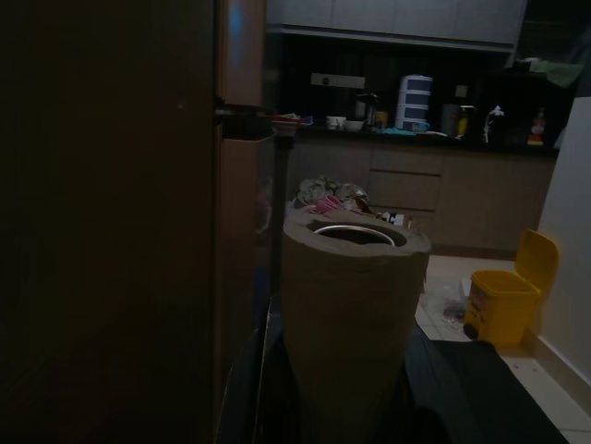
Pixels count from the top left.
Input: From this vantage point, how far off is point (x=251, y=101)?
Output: 19.0 inches
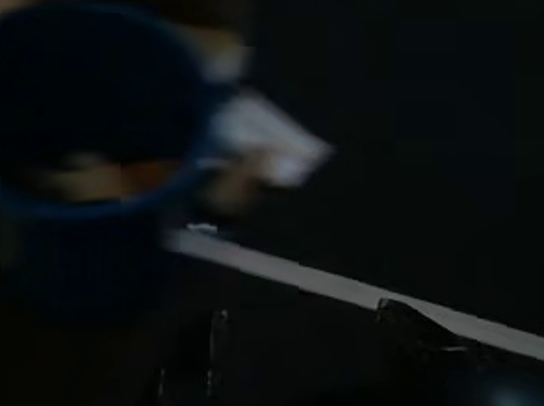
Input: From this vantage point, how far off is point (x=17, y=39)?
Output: 31.4 inches
